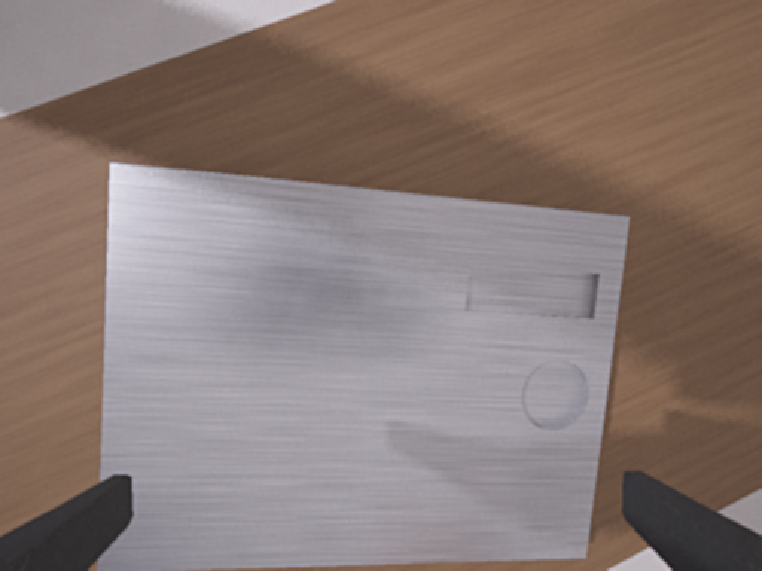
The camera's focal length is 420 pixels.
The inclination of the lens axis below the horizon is 80 degrees.
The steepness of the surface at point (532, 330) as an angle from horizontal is 0 degrees.
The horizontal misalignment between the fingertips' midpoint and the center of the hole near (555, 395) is 3.6 inches.
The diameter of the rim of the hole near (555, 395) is 1.3 inches.
